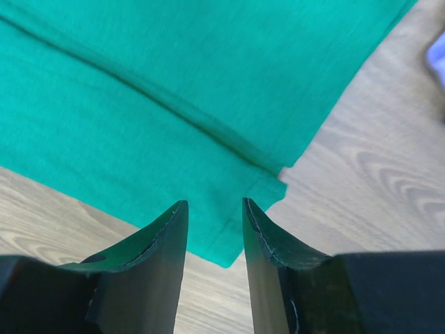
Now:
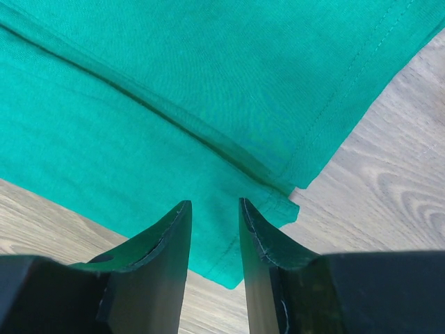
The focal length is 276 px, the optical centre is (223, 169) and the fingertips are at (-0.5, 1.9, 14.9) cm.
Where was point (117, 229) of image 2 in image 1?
[118, 215]
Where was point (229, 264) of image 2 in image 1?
[224, 242]
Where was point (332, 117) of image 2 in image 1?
[313, 100]
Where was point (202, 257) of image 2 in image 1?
[199, 237]
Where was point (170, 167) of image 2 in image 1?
[168, 152]
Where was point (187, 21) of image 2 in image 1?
[180, 16]
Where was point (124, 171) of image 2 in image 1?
[124, 158]
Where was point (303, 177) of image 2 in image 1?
[289, 157]
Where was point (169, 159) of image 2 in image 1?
[167, 144]
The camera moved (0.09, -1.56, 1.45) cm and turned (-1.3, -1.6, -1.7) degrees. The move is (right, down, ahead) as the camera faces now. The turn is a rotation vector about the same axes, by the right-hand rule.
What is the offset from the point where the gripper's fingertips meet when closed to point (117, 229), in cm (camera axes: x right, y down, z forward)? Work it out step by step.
Match in image 1: (118, 215)
Lens distortion: small
Corrected for the turn = (118, 215) rotated by (1.3, 1.6, 1.7) degrees = (126, 205)
Shift in y = 205 − 229 = -24 px
Pixels from centre = 205 − 169 = 36 px
Depth = (focal length × move down − pixels from centre × move ahead) ÷ shift = (276 × (-1.56) − 36 × 1.45) ÷ (-24) = (-430.56 − 52.2) ÷ (-24) = -482.76 ÷ (-24) = 20.1 cm
Right of the camera ≈ -7.8 cm
Down from the camera ≈ 4.5 cm
From the fingertips = (right, down, depth) − fingertips = (-7.8, 4.5, 20.1) − (-0.5, 1.9, 14.9) = (-7.3, 2.6, 5.2) cm
If I closed now, would that point be between the fingertips? no
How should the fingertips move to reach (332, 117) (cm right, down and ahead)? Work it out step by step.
Match in image 1: (313, 100)
Lens distortion: small
Corrected for the turn = (313, 100) rotated by (1.3, 1.6, 1.7) degrees = (324, 95)
Shift in y = 95 − 117 = -22 px
Pixels from centre = 95 − 169 = -74 px
Depth = (focal length × move down − pixels from centre × move ahead) ÷ shift = (276 × (-1.56) − (-74) × 1.45) ÷ (-22) = (-430.56 − (-107.3)) ÷ (-22) = -323.26 ÷ (-22) = 14.7 cm
Right of the camera = (x − centre x) × depth ÷ focal length = (332 − 223) × 14.7 ÷ 276 = 5.8 cm
Down from the camera = (y − centre y) × depth ÷ focal length = (117 − 169) × 14.7 ÷ 276 = -2.8 cm
From the fingertips = (right, down, depth) − fingertips = (5.8, -2.8, 14.7) − (-0.5, 1.9, 14.9) = (6.3, -4.7, -0.2) cm
If I closed now, would that point be between the fingertips? no
